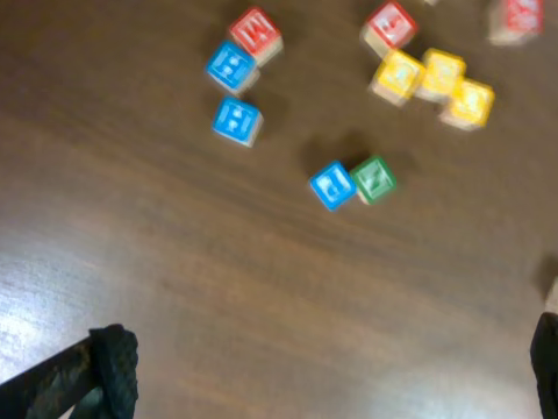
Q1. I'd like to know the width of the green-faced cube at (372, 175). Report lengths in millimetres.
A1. 30 mm

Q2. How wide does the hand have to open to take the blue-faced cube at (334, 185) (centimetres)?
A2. 3.1 cm

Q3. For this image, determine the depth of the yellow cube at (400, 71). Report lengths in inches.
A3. 12.4 in

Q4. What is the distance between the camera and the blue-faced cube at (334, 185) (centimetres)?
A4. 31.8 cm

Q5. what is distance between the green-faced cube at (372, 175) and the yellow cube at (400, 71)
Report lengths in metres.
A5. 0.089 m

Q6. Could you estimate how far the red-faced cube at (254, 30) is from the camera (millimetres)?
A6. 309 mm

